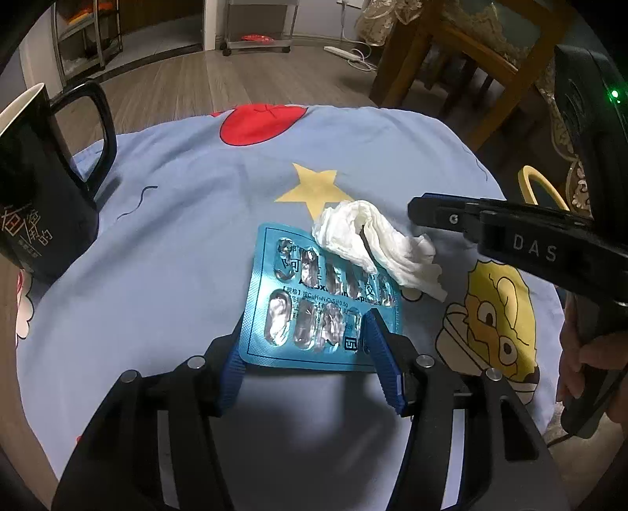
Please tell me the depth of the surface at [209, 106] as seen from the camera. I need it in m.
0.578 m
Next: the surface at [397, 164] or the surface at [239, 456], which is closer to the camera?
the surface at [239, 456]
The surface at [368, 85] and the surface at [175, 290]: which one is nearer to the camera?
the surface at [175, 290]
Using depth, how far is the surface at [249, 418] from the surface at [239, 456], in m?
0.023 m
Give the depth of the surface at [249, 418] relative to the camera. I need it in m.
0.097 m
